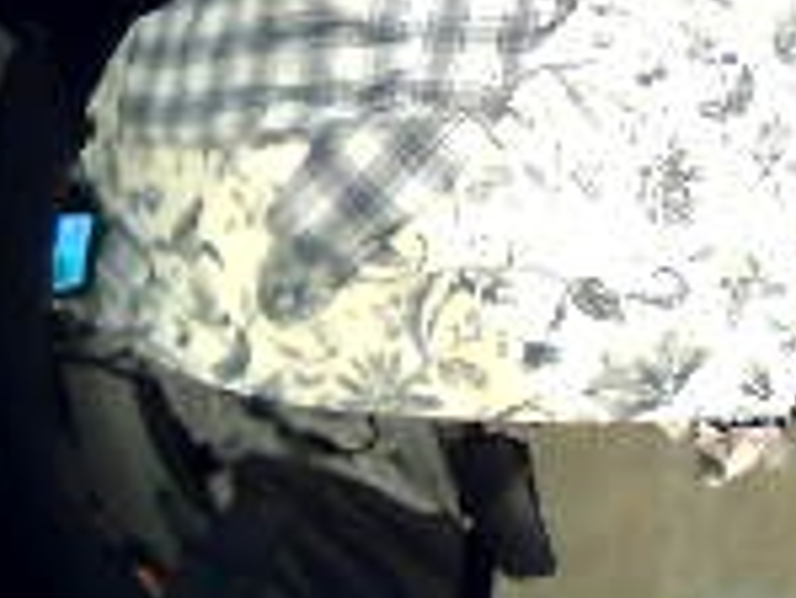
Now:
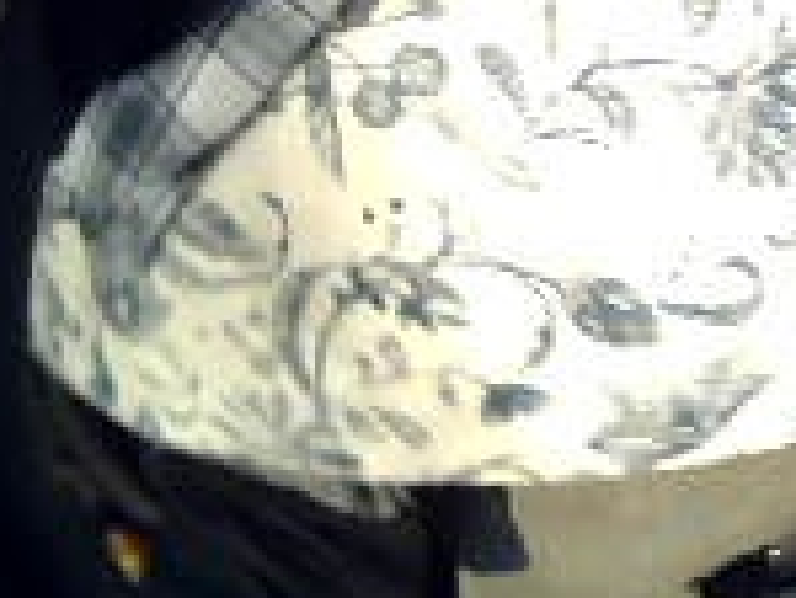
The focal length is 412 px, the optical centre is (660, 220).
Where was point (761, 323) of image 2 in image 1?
[690, 310]
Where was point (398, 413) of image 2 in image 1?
[471, 363]
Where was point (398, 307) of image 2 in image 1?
[481, 292]
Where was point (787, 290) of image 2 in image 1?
[705, 289]
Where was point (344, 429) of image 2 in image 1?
[435, 377]
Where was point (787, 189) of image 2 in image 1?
[693, 226]
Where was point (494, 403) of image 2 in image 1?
[529, 355]
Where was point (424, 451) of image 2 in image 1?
[485, 391]
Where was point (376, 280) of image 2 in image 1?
[472, 276]
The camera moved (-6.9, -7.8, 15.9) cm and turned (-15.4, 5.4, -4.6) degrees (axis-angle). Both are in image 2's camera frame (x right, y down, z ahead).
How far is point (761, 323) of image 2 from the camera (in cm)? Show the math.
Same point in image 1: (690, 310)
Lens distortion: small
Without the rotation = (690, 310) rotated by (15.4, -5.4, 4.6) degrees = (648, 198)
Parallax in y = 198 − 323 = -125 px
Pixels from centre = 198 − 220 = -22 px
Depth = (focal length × move down − pixels from centre × move ahead) ÷ parallax = (412 × (-7.8) − (-22) × 15.9) ÷ (-125) = (-3213.6 − (-349.8)) ÷ (-125) = -2863.8 ÷ (-125) = 22.9 cm
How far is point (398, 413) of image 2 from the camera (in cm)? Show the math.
Same point in image 1: (471, 363)
Lens distortion: too large to triangulate
Estimated depth ≈ 17.5 cm
